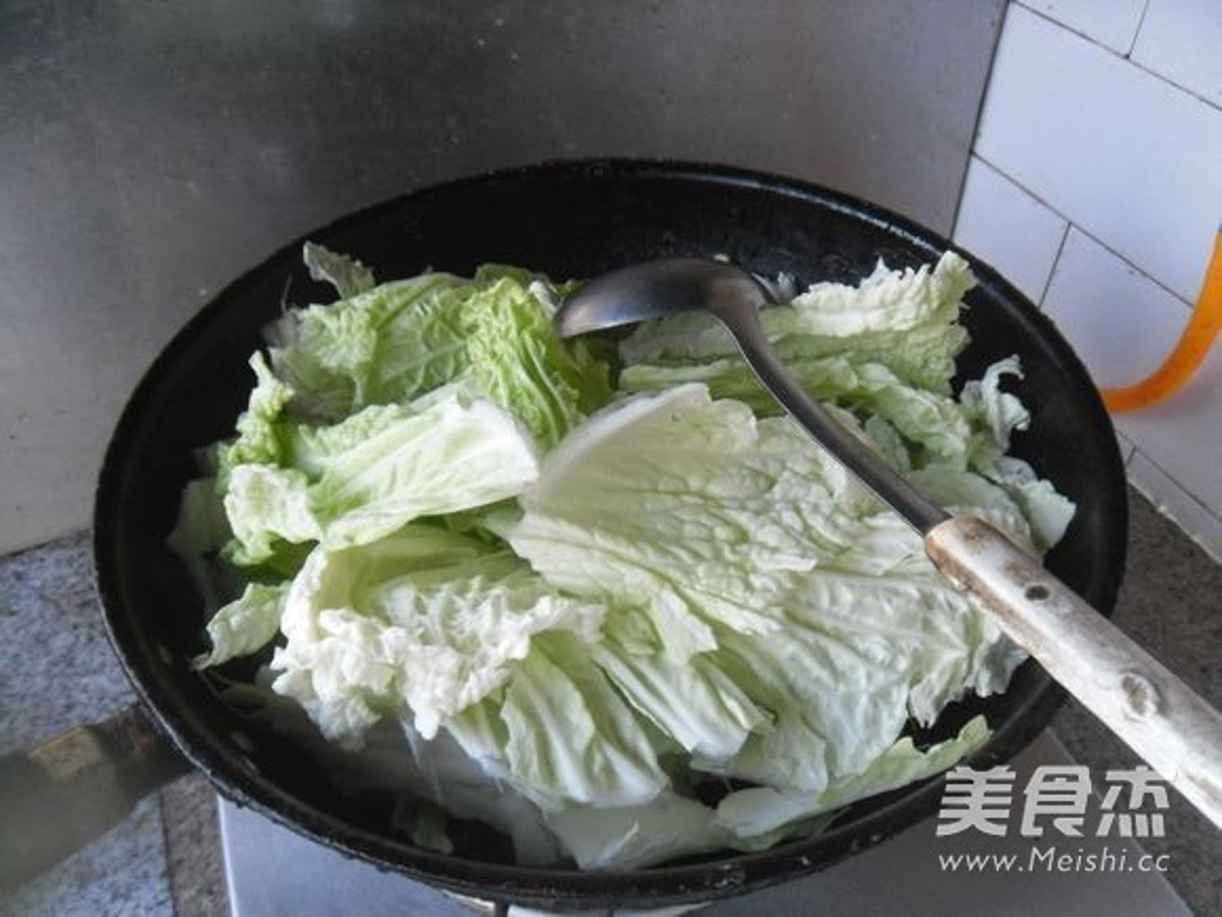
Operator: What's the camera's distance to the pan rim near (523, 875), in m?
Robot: 0.508 m
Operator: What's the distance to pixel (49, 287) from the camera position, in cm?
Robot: 72.1 cm
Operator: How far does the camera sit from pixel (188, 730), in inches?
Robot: 21.0 in
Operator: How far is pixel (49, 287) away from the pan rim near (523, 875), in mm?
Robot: 372 mm
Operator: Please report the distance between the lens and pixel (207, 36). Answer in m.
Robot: 0.675 m
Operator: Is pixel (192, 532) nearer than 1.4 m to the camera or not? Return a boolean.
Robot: True
